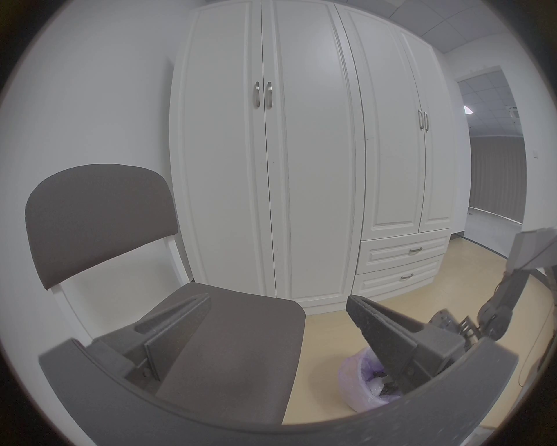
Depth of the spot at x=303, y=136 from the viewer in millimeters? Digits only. 506
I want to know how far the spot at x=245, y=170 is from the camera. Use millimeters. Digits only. 534
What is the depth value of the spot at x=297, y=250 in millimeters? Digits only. 633
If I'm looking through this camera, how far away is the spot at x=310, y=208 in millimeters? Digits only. 584
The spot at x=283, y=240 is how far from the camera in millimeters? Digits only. 617
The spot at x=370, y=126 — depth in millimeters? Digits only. 494
